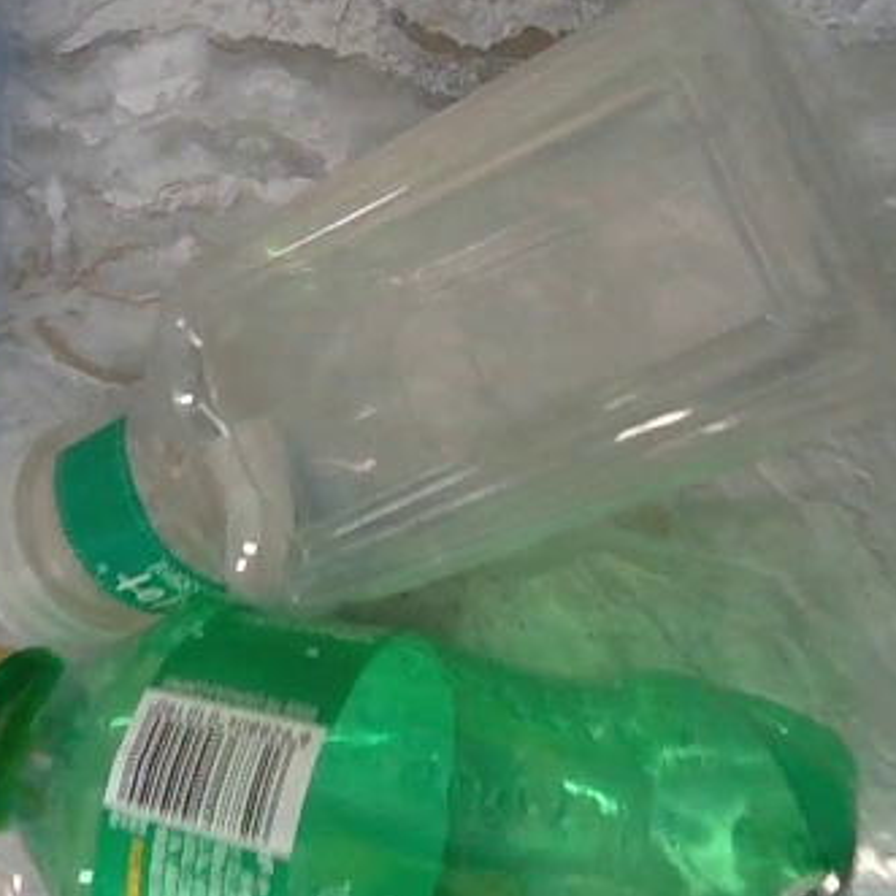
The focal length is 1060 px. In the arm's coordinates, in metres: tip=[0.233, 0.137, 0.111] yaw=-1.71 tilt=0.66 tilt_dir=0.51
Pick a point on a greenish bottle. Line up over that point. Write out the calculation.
Greenish bottle: at (239, 786)
Going straight down, the gripper lands at: (650, 552)
Offset right in the image ≈ -0.045 m
Offset up in the image ≈ -0.025 m
Image right, in the arm's axes = (cos(yaw), sin(yaw)) = (cos(-1.71), sin(-1.71)) = (-0.139, -0.990)
Image up, in the arm's axes = (-sin(yaw), cos(yaw)) = (0.990, -0.139)
Move = offset right × image right + offset up × image up = -0.045 × (-0.139, -0.990) + (-0.025) × (0.990, -0.139) = (-0.018, 0.048) m
New position = tip + move = (0.233, 0.137) + (-0.018, 0.048) = (0.215, 0.185) m
Distance to move = √((-0.018)² + 0.048²) = 0.051 m
Lined up already (within 0.02 m)? 0.051 ≥ 0.02, so no
